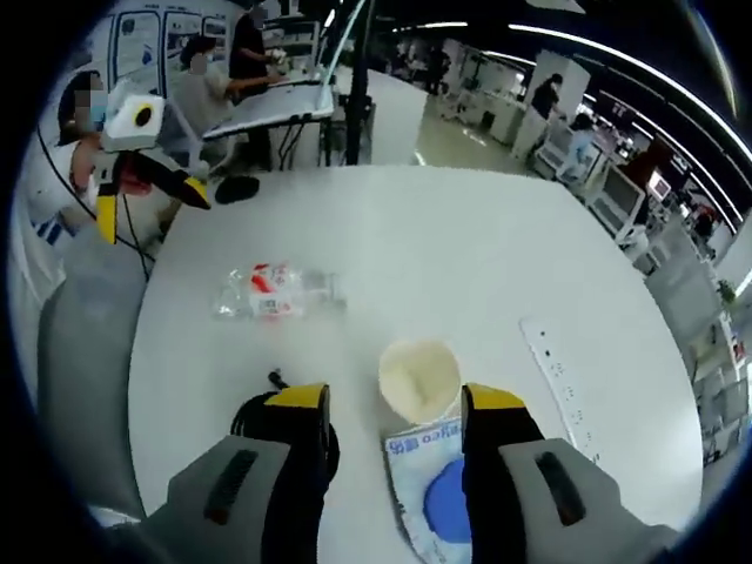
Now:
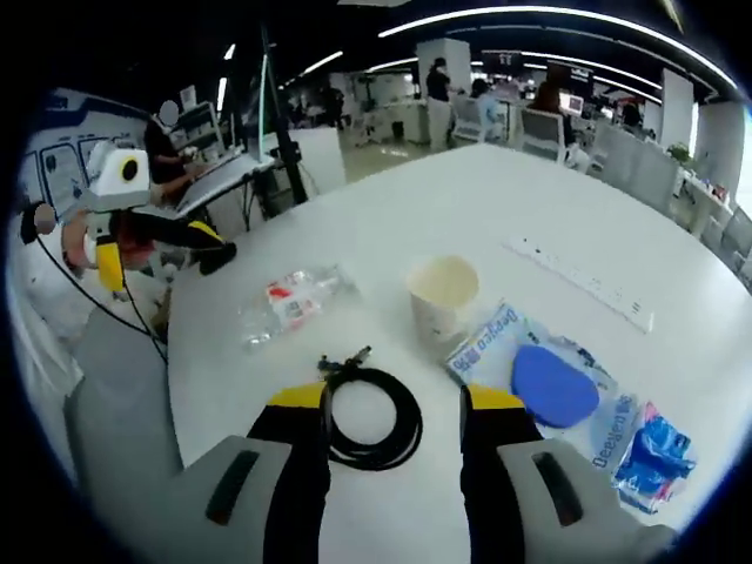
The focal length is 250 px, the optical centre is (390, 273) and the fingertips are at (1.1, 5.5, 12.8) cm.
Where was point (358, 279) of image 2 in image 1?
[352, 296]
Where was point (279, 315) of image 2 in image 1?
[252, 306]
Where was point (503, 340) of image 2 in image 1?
[448, 444]
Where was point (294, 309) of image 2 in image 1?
[269, 306]
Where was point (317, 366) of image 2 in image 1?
[269, 376]
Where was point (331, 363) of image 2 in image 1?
[282, 381]
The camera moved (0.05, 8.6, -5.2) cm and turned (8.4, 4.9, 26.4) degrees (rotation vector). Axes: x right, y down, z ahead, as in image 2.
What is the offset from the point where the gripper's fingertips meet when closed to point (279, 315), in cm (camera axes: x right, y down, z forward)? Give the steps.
Match in image 1: (252, 306)
Lens distortion: too large to triangulate
Depth by eye: about 27.2 cm
Right of the camera: about -13.2 cm
Down from the camera: about 5.0 cm
Offset = (right, down, depth) - fingertips = (-13.2, 5.0, 27.2) - (1.1, 5.5, 12.8) = (-14.3, -0.5, 14.4) cm
If I closed now, would that point be between the fingertips? no
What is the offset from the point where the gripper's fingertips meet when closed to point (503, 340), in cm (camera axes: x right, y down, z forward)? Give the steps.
Match in image 1: (448, 444)
Lens distortion: too large to triangulate
Depth by eye: about 23.8 cm
Right of the camera: about 11.9 cm
Down from the camera: about 7.1 cm
Offset = (right, down, depth) - fingertips = (11.9, 7.1, 23.8) - (1.1, 5.5, 12.8) = (10.8, 1.6, 11.0) cm
If I closed now, would that point be between the fingertips? no
